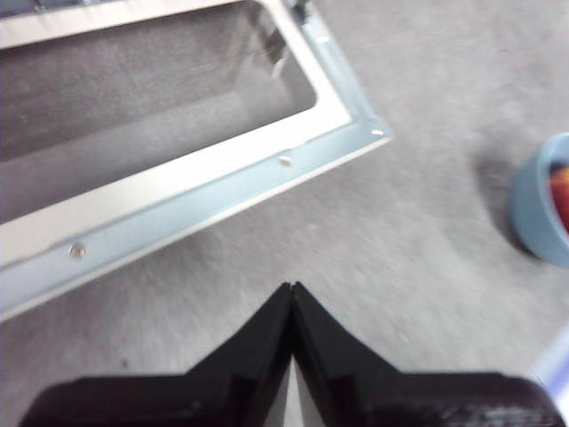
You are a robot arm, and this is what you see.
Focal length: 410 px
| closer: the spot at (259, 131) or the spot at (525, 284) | The spot at (259, 131) |
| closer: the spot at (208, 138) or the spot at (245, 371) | The spot at (245, 371) |
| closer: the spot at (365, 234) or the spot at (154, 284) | The spot at (154, 284) |
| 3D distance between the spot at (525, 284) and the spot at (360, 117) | 213 millimetres |
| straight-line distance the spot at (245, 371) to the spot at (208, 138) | 223 millimetres |
